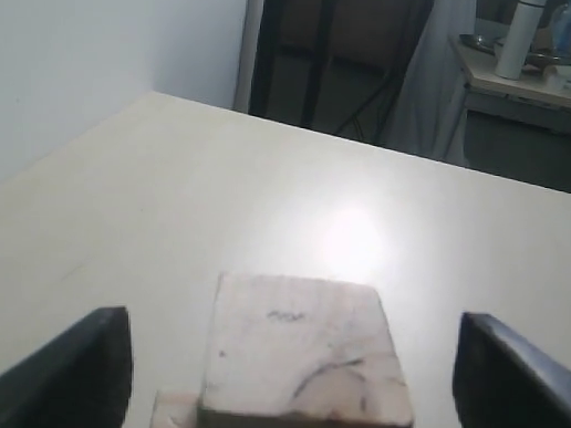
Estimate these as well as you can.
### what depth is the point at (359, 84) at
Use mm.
about 3390 millimetres

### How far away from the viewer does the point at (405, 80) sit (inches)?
about 83.0 inches

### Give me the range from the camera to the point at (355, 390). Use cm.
about 10.4 centimetres

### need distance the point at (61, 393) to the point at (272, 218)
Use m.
about 0.519 metres

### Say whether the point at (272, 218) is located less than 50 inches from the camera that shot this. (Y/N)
Y

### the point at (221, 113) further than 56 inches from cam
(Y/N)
N

